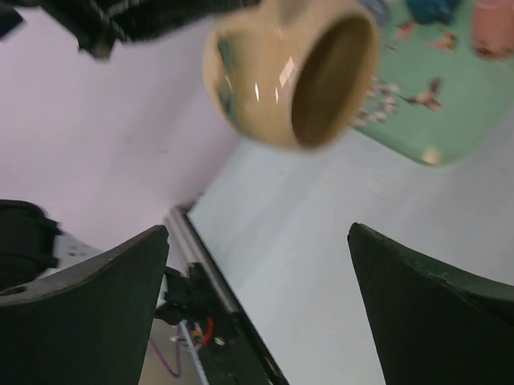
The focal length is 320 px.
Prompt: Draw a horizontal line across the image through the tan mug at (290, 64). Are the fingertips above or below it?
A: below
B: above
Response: A

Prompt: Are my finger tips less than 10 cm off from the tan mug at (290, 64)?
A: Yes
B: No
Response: A

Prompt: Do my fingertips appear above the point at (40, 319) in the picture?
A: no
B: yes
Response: B

